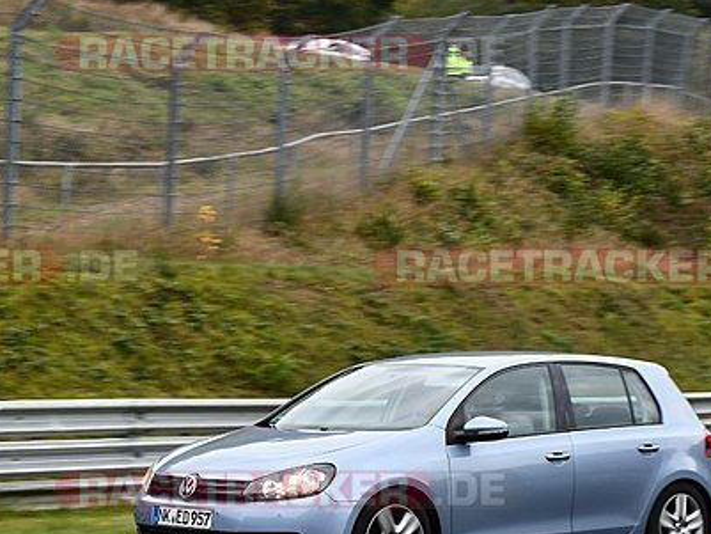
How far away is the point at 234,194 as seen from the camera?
25831 millimetres

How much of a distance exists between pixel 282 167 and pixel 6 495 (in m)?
11.2

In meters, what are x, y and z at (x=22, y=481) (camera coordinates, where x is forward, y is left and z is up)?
(16.03, 2.82, -1.82)

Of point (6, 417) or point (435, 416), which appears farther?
point (6, 417)

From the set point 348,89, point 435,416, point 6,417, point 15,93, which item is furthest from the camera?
point 348,89

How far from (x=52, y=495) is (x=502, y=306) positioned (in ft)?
39.2

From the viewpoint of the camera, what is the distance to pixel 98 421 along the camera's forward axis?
16724mm

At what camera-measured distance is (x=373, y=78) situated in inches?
1119

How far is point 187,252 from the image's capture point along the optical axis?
2407 centimetres

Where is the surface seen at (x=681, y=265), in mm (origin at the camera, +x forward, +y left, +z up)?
(33165, -5625, 27)

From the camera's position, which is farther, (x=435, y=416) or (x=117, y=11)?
(x=117, y=11)

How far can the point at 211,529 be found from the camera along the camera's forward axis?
36.6 feet

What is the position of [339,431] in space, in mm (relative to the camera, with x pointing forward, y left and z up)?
(11828, 99, -1024)

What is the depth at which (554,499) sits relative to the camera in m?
12.3

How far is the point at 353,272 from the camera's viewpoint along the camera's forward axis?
2576 cm

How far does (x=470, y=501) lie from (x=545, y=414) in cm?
105

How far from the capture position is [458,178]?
103 ft

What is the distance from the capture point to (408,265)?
89.7 feet

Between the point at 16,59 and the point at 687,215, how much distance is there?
712 inches

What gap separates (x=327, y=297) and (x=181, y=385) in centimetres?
433

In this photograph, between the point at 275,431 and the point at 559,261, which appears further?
the point at 559,261

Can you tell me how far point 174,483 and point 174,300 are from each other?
1073cm

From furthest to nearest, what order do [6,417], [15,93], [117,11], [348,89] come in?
[117,11]
[348,89]
[15,93]
[6,417]
